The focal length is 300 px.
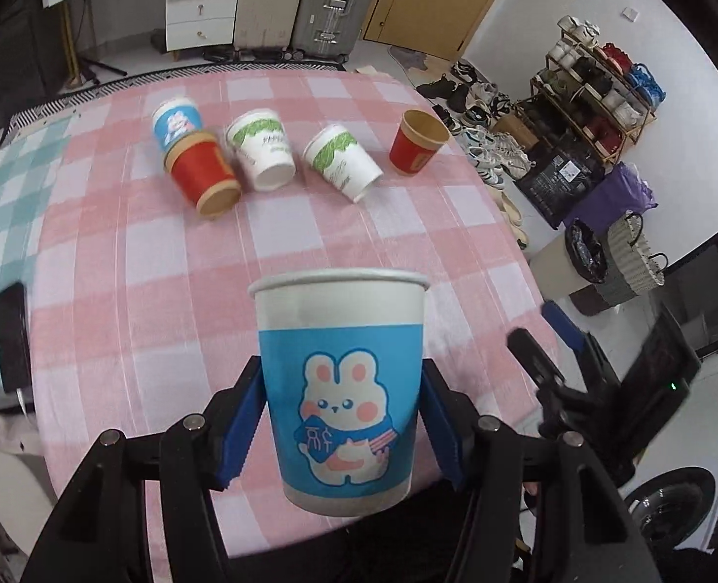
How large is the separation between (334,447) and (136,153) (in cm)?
44.0

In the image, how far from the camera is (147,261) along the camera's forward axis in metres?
0.265

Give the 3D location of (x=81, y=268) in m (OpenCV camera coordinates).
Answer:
(-0.308, -0.024, 0.231)

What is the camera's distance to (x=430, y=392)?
3.91 inches

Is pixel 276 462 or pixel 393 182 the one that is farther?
pixel 393 182

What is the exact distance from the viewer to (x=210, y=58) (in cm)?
107.6

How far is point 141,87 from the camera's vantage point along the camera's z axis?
1.140 ft

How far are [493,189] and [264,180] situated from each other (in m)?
1.127

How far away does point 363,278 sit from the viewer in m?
0.092

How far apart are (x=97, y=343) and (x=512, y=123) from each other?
1.961m

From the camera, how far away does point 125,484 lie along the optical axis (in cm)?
4.7

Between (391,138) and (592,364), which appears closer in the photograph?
(592,364)

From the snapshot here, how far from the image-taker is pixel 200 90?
381mm

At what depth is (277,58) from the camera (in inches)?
47.47

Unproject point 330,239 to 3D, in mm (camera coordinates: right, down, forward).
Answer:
(-33, -60, 346)

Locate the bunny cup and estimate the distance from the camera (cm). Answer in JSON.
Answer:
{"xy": [341, 394], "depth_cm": 8.8}

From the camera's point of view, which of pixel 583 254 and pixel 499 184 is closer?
pixel 583 254

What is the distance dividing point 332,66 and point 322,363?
67.63 inches
